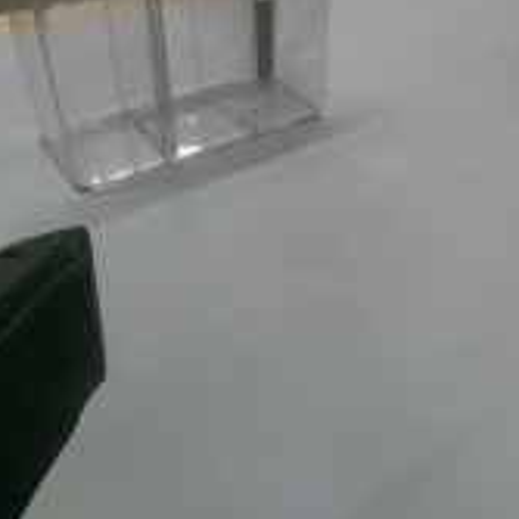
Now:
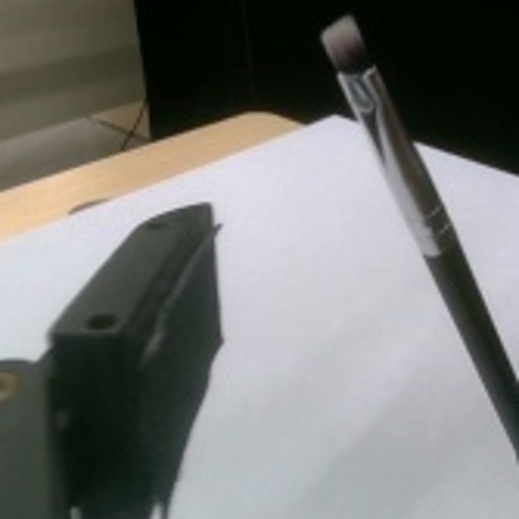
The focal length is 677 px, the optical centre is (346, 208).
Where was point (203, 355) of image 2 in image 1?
on the gripper
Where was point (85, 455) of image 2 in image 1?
on the gripper
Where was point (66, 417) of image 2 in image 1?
on the gripper
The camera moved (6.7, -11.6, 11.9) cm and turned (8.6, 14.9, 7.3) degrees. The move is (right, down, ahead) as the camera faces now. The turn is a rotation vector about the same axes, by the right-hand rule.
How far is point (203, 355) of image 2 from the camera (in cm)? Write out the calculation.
Match in image 1: it moves with the camera, so can't triangulate
Depth ~ 9.0 cm
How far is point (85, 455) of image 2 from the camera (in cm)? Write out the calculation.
Match in image 1: it moves with the camera, so can't triangulate
Depth ~ 6.8 cm
